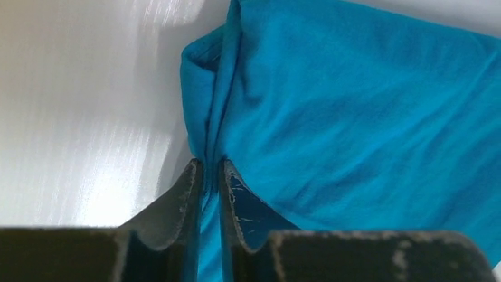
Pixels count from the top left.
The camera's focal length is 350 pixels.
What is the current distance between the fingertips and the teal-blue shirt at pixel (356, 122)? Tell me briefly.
Estimated at 0.08 metres.
